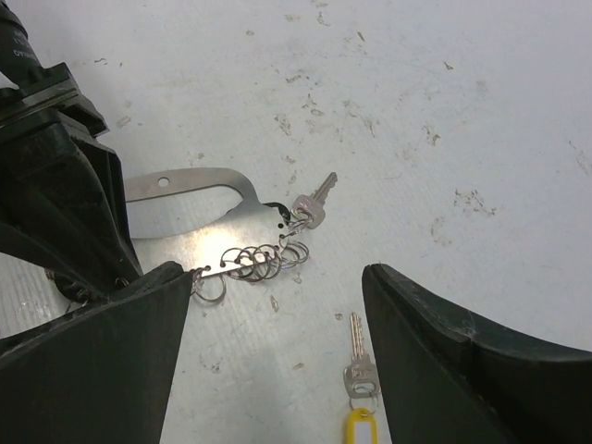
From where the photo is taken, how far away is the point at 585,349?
1.040 ft

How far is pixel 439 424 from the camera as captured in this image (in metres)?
0.08

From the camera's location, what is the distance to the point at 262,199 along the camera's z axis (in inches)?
11.60

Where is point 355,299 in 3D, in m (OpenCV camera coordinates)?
(0.041, 0.053, 0.280)

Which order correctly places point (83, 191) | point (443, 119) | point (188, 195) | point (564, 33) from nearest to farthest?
point (83, 191) → point (188, 195) → point (443, 119) → point (564, 33)

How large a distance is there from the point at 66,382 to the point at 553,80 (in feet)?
1.68

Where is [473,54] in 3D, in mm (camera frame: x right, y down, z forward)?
(184, -175, 420)

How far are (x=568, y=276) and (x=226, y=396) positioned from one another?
0.29 meters

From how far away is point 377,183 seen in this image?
1.064 feet

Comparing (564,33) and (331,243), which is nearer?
(331,243)

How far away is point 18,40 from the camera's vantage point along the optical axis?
6.41 inches

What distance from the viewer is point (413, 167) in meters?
0.34

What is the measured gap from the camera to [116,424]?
8.6cm

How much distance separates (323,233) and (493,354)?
0.23 m

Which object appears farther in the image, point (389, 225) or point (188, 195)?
point (389, 225)

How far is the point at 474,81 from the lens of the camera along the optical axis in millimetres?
402
